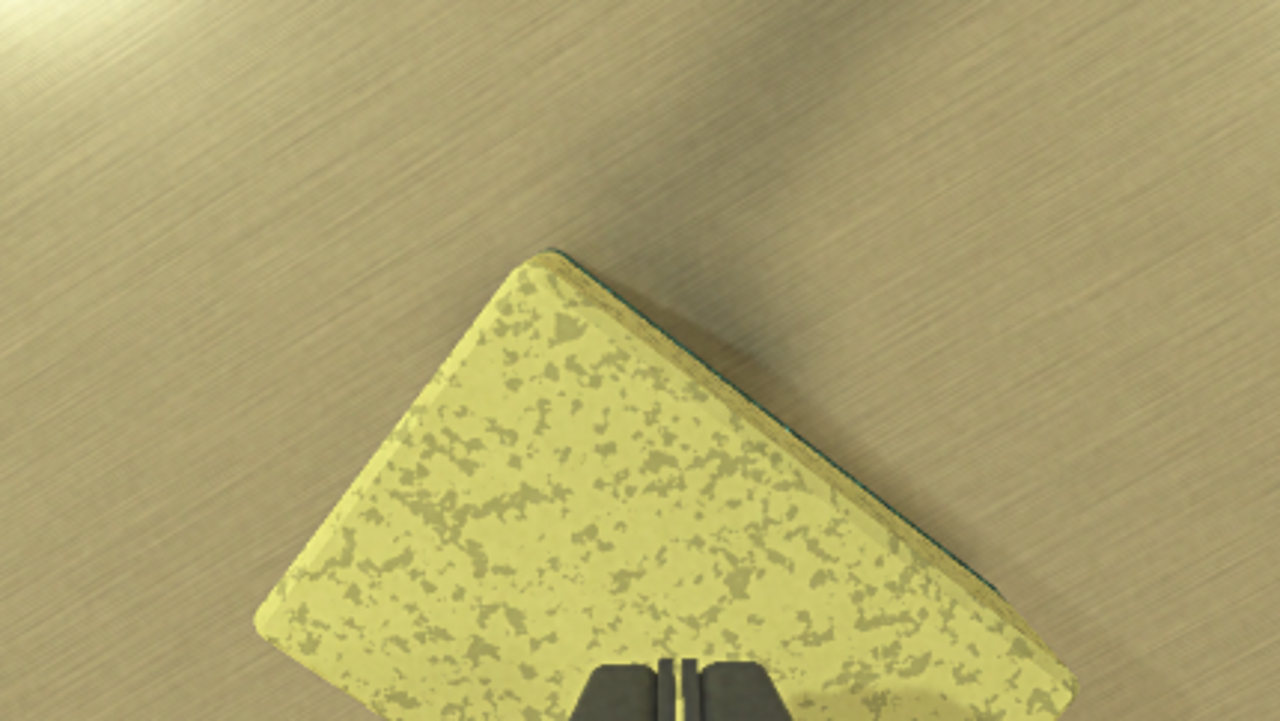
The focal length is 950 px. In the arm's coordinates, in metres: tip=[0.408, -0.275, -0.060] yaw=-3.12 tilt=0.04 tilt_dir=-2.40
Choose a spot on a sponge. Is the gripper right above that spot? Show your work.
Sponge: pixel (641, 555)
Spot straight below the gripper: (671, 616)
Error right in the image ≈ -0.004 m
Error up in the image ≈ 0.009 m
Image right, in the arm's axes = (cos(yaw), sin(yaw)) = (cos(-3.12), sin(-3.12)) = (-1.000, -0.022)
Image up, in the arm's axes = (-sin(yaw), cos(yaw)) = (0.022, -1.000)
Move = error right × image right + error up × image up = -0.004 × (-1.000, -0.022) + 0.009 × (0.022, -1.000) = (0.004, -0.009) m
Goal = tip + move = (0.408, -0.275) + (0.004, -0.009) = (0.412, -0.284) m
Length of the move = √(0.004² + (-0.009)²) = 0.010 m
Lined up (within 0.02 m)? 0.010 < 0.02, so yes
